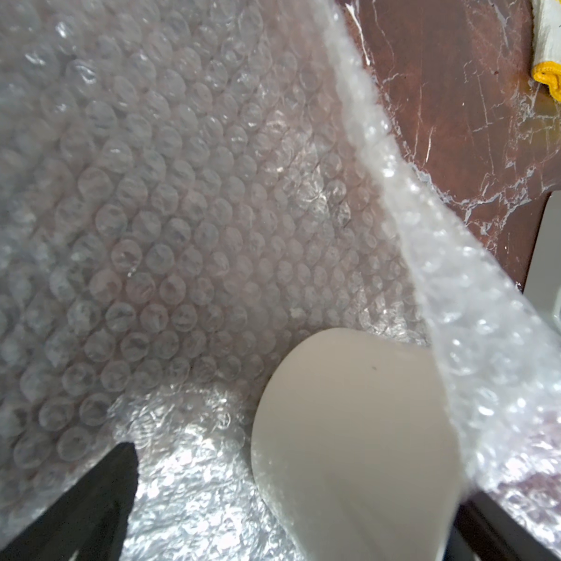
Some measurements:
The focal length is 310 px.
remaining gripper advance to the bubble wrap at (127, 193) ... 44 millimeters
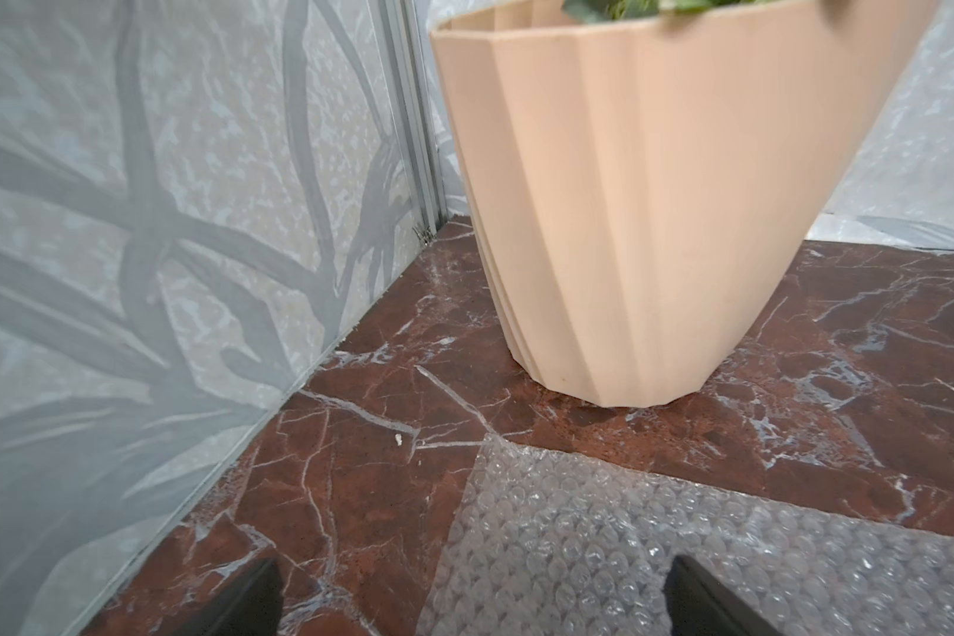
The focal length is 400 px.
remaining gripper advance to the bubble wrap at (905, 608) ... 36 millimeters
